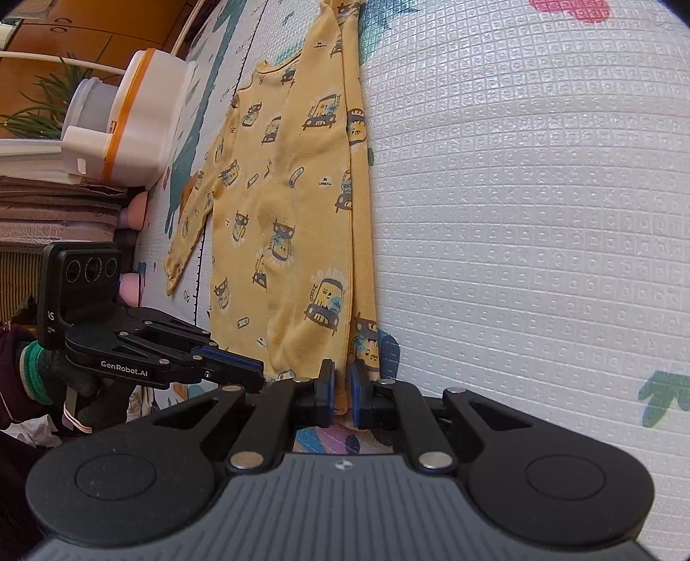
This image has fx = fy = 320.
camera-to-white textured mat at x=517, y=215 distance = 4.8 inches
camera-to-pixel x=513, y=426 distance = 2.6 inches
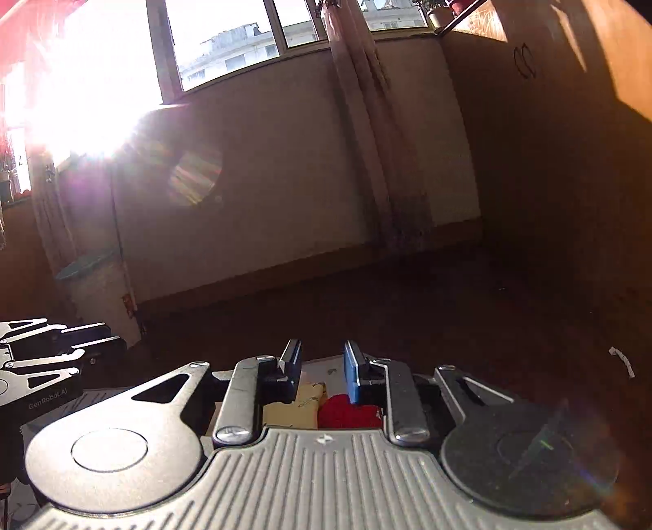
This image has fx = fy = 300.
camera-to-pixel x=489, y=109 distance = 36.1 inches
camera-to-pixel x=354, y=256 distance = 54.3 inches
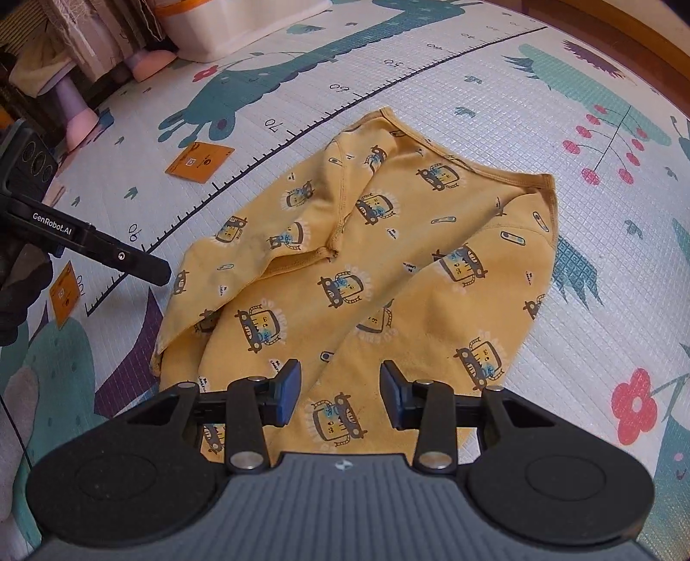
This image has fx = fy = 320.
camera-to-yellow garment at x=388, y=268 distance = 9.3 inches
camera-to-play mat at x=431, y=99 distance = 12.8 inches
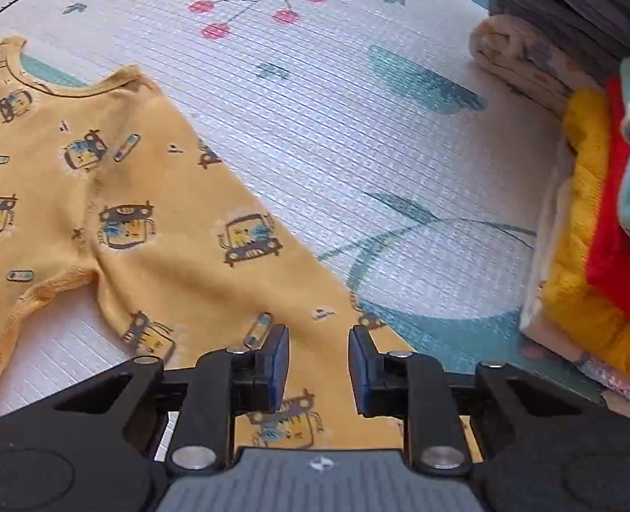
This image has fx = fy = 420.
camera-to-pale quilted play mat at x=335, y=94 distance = 11.6 inches
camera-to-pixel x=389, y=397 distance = 3.5 inches
